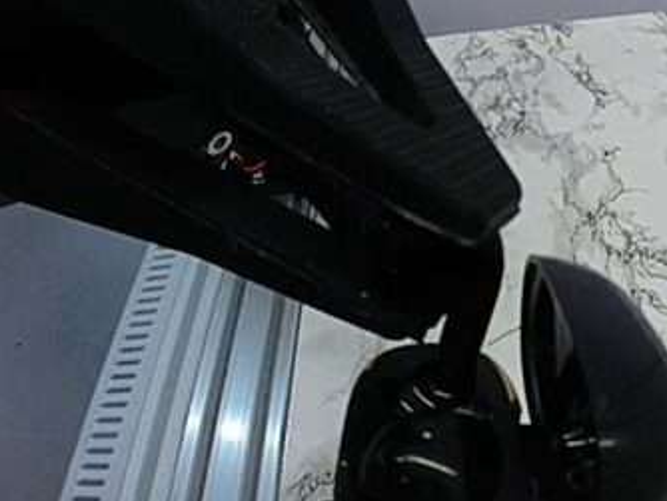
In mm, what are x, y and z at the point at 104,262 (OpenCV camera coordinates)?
(-174, 11, 507)

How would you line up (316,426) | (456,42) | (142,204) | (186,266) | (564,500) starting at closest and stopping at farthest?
1. (564,500)
2. (142,204)
3. (316,426)
4. (186,266)
5. (456,42)

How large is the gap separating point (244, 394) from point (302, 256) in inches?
11.78

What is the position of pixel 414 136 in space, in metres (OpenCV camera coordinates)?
(0.010, -0.015, 0.087)

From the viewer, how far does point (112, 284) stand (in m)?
0.485

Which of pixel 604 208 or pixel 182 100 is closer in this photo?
pixel 182 100

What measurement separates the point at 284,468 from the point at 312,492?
0.022 metres

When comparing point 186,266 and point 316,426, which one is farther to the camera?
point 186,266

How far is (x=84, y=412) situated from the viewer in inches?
15.59

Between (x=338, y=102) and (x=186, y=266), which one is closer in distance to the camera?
(x=338, y=102)

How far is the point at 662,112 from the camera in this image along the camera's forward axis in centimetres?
49.5

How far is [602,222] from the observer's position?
1.372ft

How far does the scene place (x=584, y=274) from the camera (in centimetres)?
8.9

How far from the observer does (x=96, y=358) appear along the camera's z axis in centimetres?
43.0

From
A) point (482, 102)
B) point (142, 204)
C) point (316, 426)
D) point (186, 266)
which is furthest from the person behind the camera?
point (482, 102)

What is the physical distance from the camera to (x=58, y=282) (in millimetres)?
499

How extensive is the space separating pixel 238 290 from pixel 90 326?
0.355 feet

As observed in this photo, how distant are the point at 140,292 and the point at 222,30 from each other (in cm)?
41.2

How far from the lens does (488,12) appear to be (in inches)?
28.14

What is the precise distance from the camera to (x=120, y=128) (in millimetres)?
105

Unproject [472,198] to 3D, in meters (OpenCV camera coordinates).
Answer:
(0.017, -0.006, 0.085)

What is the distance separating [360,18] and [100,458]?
33.4cm
